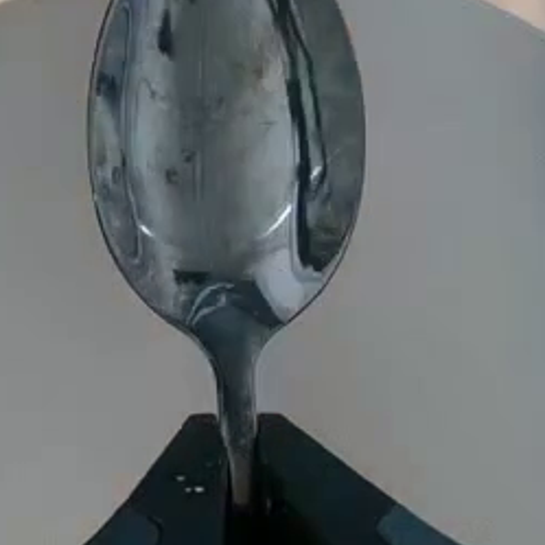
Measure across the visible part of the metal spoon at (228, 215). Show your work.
Real size ≈ 3.8 cm
Opposite edges: (97, 215), (355, 215)
Size in pixels = 355 - 97 = 258 px
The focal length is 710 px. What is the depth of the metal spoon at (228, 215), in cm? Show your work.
Distance = focal length * real size / size in pixels = 710 * 3.8 / 258 = 10.5 cm
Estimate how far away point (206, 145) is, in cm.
10.0
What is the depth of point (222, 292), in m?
0.10
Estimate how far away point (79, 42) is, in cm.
29.4
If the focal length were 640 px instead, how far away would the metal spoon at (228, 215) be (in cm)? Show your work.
Distance = focal length * real size / size in pixels = 640 * 3.8 / 258 = 9.4 cm
